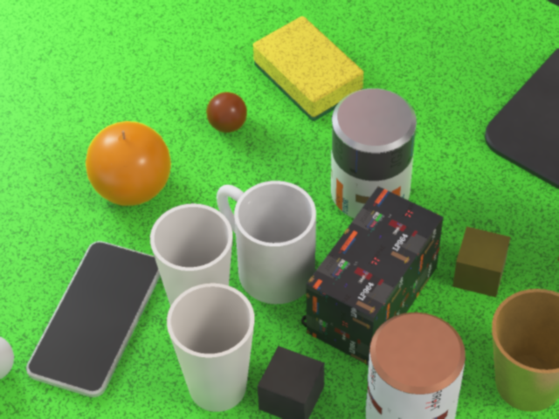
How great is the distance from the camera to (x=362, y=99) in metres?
1.24

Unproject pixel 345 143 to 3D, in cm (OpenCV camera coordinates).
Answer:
(5.7, -5.7, 122.0)

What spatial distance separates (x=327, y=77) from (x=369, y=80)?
5.8 cm

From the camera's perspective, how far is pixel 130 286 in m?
1.25

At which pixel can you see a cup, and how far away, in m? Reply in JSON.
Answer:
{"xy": [529, 346], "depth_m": 1.198}

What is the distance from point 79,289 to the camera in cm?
125.0

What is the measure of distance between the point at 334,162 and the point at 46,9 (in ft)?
1.31

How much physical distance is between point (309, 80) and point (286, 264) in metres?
0.24

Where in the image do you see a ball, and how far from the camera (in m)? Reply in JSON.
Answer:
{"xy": [226, 112], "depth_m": 1.337}

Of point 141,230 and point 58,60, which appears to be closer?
point 141,230

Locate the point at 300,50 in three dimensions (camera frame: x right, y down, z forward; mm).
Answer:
(20, -158, 1388)

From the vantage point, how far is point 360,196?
1.27 m

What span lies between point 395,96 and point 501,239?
15.8 centimetres

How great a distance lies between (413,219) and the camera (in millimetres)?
1202

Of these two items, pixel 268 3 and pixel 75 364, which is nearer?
pixel 75 364

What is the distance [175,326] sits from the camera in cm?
113.1

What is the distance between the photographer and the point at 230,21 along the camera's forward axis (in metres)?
1.46

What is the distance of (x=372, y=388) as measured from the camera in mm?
1111

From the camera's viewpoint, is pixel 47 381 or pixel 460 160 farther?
pixel 460 160
